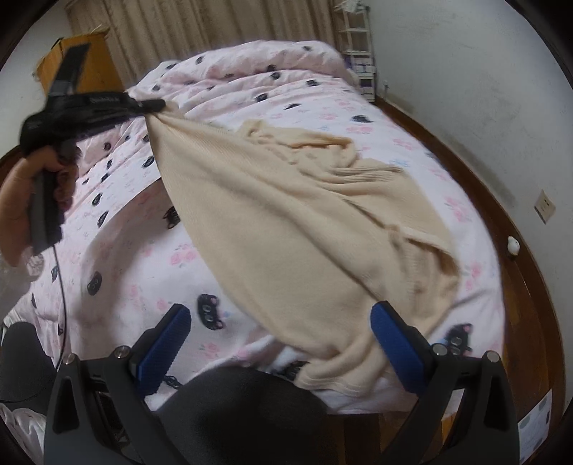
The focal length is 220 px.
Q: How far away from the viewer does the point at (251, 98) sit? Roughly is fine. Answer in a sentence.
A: Looking through the camera, the point at (251, 98) is about 436 millimetres away.
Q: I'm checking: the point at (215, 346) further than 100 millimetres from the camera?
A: Yep.
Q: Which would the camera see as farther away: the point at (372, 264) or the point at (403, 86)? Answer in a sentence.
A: Checking the point at (372, 264) against the point at (403, 86), the farther from the camera turns out to be the point at (403, 86).
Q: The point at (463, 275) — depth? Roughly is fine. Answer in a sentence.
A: Along the camera's viewing axis, the point at (463, 275) is 118 millimetres out.
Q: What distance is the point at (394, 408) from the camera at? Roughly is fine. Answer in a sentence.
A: The point at (394, 408) is at a depth of 154 millimetres.
